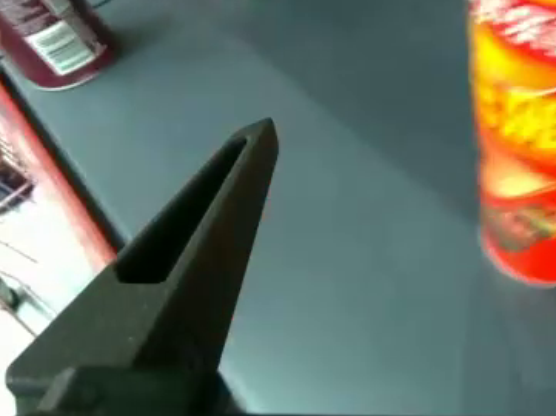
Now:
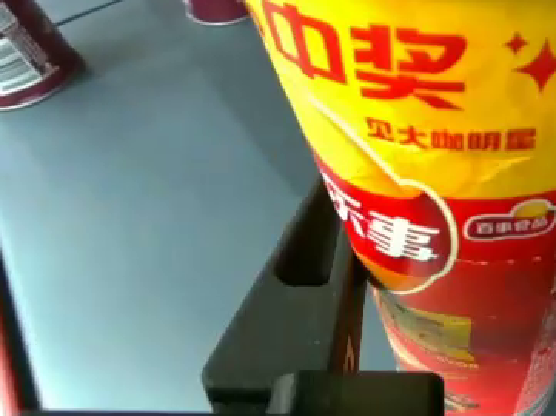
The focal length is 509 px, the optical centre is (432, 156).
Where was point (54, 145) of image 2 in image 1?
[118, 120]
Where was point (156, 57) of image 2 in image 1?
[195, 33]
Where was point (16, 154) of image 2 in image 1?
[83, 131]
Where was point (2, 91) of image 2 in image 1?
[61, 71]
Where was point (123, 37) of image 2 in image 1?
[157, 17]
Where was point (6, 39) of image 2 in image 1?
[63, 22]
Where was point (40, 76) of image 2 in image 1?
[92, 55]
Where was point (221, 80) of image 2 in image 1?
[263, 48]
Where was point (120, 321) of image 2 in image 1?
hidden
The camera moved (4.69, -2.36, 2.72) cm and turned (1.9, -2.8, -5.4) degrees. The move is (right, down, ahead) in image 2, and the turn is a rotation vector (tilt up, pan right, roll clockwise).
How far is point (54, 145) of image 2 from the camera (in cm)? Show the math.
Same point in image 1: (118, 120)
Lens distortion: small
Without the rotation = (118, 120) rotated by (-1.9, 2.8, 5.4) degrees = (156, 110)
Disparity in x = 156 - 54 = 102 px
Pixels from centre = 156 - 432 = -276 px
Depth = (focal length * move right - pixels from centre * move ahead) / disparity = (509 * 4.69 - (-276) * 2.72) / 102 = (2387.21 - (-750.72)) / 102 = 3137.93 / 102 = 30.8 cm
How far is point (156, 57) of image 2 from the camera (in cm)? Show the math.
Same point in image 1: (195, 33)
Lens distortion: small
Without the rotation = (195, 33) rotated by (-1.9, 2.8, 5.4) degrees = (238, 33)
Disparity in x = 238 - 156 = 82 px
Pixels from centre = 238 - 432 = -194 px
Depth = (focal length * move right - pixels from centre * move ahead) / disparity = (509 * 4.69 - (-194) * 2.72) / 82 = (2387.21 - (-527.68)) / 82 = 2914.89 / 82 = 35.5 cm
